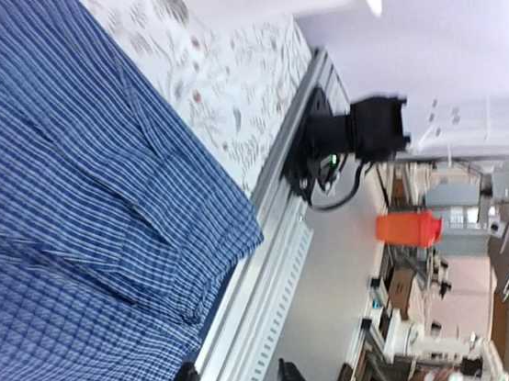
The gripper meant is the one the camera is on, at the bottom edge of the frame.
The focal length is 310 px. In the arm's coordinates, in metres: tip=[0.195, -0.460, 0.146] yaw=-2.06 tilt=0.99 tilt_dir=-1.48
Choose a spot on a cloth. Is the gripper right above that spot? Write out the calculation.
Cloth: at (98, 229)
Going straight down, the gripper lands at: (77, 303)
Offset right in the picture ≈ 0.017 m
Offset up in the picture ≈ 0.047 m
Picture right, in the arm's axes = (cos(yaw), sin(yaw)) = (cos(-2.06), sin(-2.06)) = (-0.470, -0.883)
Picture up, in the arm's axes = (-sin(yaw), cos(yaw)) = (0.883, -0.470)
Move = offset right × picture right + offset up × picture up = 0.017 × (-0.470, -0.883) + 0.047 × (0.883, -0.470) = (0.034, -0.037) m
New position = tip + move = (0.195, -0.460) + (0.034, -0.037) = (0.229, -0.497) m
Length of the move = √(0.034² + (-0.037)²) = 0.050 m
Lined up (within 0.02 m)? 0.050 ≥ 0.02, so no
